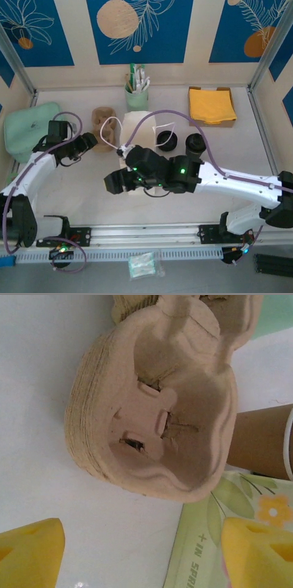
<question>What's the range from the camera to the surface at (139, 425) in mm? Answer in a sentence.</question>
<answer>From the lens, the surface at (139, 425) is about 174 mm away.</answer>
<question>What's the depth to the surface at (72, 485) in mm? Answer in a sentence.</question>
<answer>Looking through the camera, the surface at (72, 485) is about 192 mm away.</answer>
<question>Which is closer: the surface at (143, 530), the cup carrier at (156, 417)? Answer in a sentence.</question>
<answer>Of the surface at (143, 530) and the cup carrier at (156, 417), the camera is closer to the cup carrier at (156, 417).</answer>
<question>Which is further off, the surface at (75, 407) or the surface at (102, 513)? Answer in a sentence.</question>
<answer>Of the surface at (75, 407) and the surface at (102, 513), the one with the larger depth is the surface at (102, 513).</answer>
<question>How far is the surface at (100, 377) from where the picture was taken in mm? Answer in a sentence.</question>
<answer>The camera is separated from the surface at (100, 377) by 113 mm.</answer>
